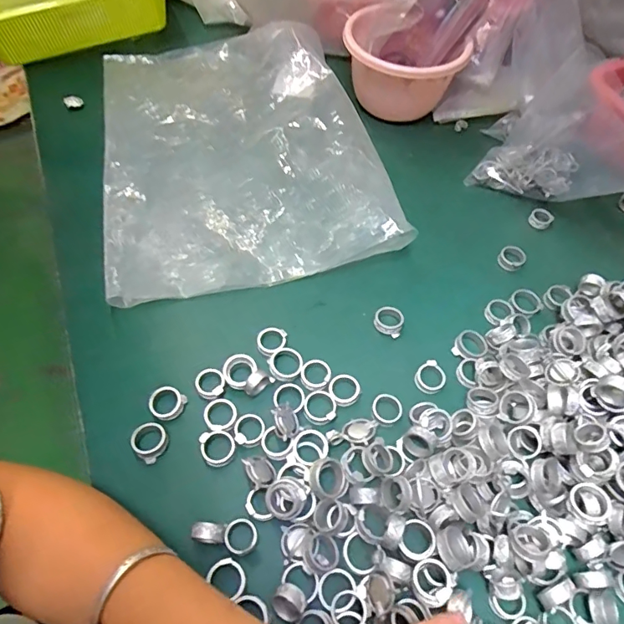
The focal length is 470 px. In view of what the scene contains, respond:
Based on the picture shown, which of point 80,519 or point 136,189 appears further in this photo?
point 136,189

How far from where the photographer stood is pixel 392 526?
1.062ft

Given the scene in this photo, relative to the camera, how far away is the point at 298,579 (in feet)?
1.042

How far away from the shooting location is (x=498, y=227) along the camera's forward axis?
0.505 meters

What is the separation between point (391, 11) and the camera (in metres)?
0.571

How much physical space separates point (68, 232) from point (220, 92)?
0.824ft

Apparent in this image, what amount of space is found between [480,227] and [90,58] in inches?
19.93

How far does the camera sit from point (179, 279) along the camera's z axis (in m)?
0.441

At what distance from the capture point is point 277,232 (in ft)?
1.573

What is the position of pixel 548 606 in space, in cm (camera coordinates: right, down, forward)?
(15.4, 19.2, 30.6)

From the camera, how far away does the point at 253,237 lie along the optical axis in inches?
18.67

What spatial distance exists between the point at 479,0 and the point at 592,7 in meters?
0.199

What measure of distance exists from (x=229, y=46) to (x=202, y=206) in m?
0.253

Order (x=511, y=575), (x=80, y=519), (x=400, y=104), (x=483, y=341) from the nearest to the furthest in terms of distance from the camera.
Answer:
(x=80, y=519), (x=511, y=575), (x=483, y=341), (x=400, y=104)

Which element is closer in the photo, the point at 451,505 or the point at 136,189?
the point at 451,505

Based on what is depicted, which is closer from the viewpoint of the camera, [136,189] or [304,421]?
[304,421]

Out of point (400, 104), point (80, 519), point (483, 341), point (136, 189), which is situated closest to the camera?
point (80, 519)

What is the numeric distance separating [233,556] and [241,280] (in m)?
0.233

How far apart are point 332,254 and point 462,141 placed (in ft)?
0.853

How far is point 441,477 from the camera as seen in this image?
13.25 inches

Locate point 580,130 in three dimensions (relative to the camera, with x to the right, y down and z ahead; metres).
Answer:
(0.328, -0.222, 0.574)

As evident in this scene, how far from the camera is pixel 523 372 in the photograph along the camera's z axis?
0.375 metres

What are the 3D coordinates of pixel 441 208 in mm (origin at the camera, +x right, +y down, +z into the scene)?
(140, -112, 509)
